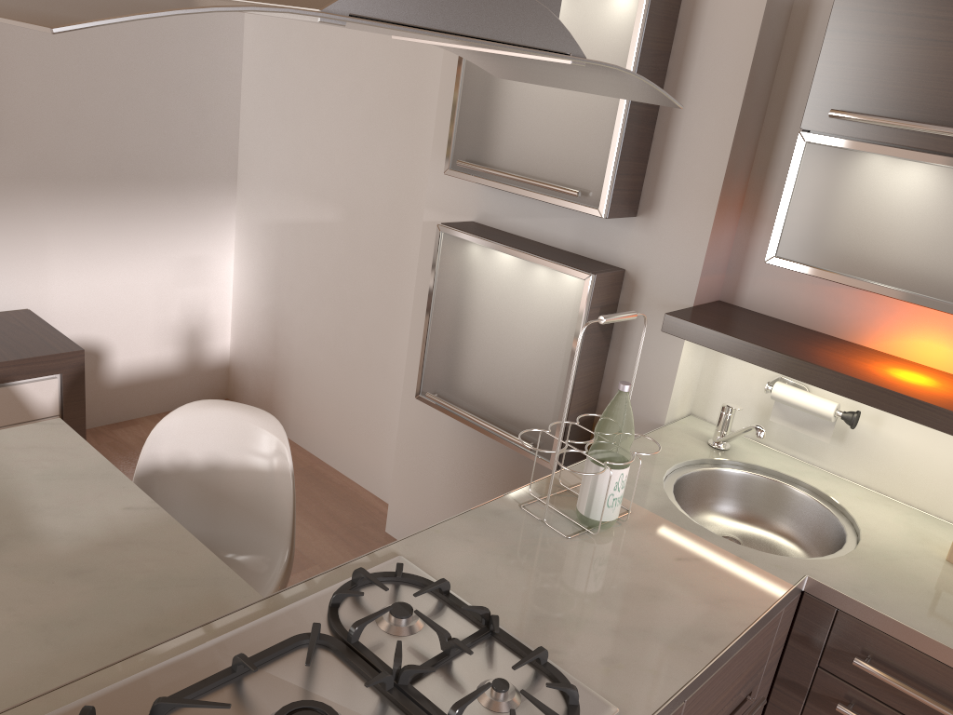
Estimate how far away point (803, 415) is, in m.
2.112
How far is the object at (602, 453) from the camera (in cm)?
171.5
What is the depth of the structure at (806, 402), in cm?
213.7
